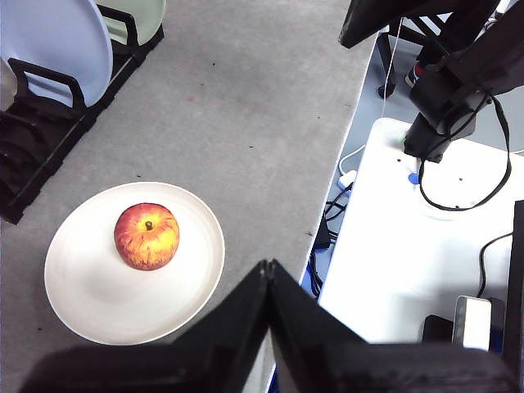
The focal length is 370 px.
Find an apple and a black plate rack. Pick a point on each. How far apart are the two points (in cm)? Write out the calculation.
Apple: pixel (146, 228), depth ≈ 42.7 cm
Black plate rack: pixel (41, 128), depth ≈ 50.8 cm
Gap in the image plane ≈ 21.2 cm
Depth gap = 50.8 − 42.7 = 8.1 cm
Straight-line distance = √(gap in the image plane² + depth gap²) = √(21.2² + 8.1²) = 22.7 cm
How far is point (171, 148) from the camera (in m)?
0.548
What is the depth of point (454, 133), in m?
0.478
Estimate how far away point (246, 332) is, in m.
0.084
